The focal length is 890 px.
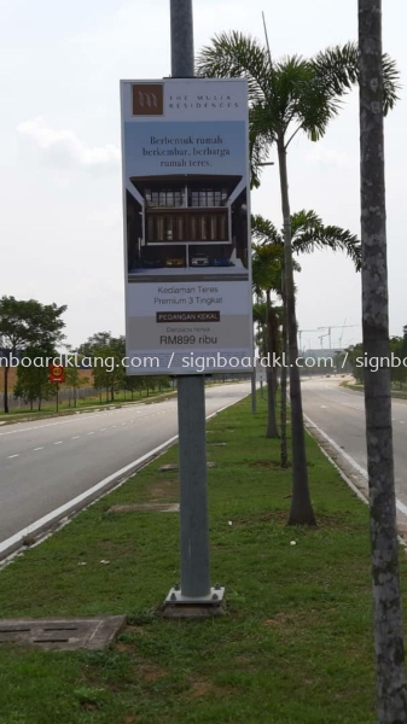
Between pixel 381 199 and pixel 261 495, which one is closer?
pixel 381 199

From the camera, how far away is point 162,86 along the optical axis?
6.73 meters

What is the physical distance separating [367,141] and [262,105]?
7.73 metres

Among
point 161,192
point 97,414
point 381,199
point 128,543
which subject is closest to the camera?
point 381,199

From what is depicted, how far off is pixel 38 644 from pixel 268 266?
1173 centimetres

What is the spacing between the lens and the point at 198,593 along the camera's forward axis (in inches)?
259

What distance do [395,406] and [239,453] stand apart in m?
34.9

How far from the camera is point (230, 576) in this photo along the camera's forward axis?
758cm

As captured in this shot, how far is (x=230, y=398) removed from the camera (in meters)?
78.7

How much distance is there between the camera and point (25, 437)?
32.8 metres

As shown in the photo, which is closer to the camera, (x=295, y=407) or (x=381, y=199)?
(x=381, y=199)

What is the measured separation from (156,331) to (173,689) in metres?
2.66

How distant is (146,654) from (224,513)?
18.2ft

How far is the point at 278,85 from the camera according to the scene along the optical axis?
36.0 feet

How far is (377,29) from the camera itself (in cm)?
375

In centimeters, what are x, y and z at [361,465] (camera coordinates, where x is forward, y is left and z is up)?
(1908, -339, -221)

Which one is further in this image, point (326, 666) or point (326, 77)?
point (326, 77)

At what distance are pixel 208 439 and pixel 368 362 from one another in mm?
22645

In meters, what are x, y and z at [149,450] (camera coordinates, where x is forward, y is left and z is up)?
(24.17, 1.47, -2.41)

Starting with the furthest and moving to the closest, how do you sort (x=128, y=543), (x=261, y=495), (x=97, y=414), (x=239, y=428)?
1. (x=97, y=414)
2. (x=239, y=428)
3. (x=261, y=495)
4. (x=128, y=543)

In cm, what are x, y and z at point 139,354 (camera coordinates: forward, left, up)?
(666, 48, 6)

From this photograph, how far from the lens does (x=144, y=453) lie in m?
23.4

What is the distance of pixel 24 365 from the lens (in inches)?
2453
